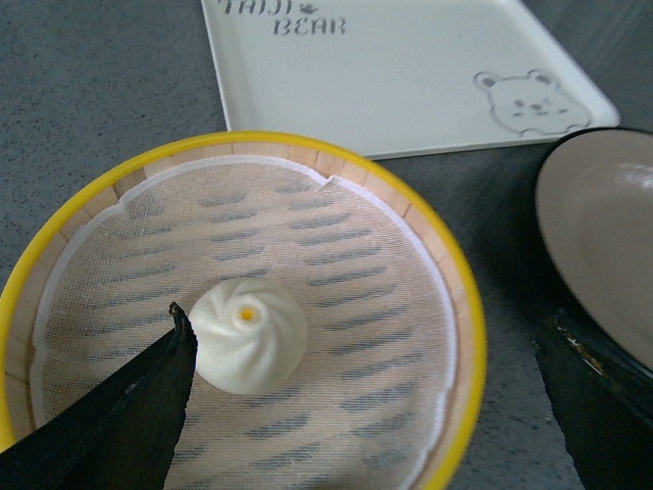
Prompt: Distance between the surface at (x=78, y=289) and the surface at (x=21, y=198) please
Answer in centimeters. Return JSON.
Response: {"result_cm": 12.0}

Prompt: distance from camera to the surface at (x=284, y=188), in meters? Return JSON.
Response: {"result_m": 0.258}

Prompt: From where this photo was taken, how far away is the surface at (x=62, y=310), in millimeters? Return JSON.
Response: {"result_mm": 192}

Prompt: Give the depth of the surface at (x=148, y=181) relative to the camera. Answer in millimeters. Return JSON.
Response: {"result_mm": 226}

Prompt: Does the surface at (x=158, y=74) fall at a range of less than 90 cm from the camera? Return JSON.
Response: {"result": true}

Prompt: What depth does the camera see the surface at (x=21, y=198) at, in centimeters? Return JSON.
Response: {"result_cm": 27.0}

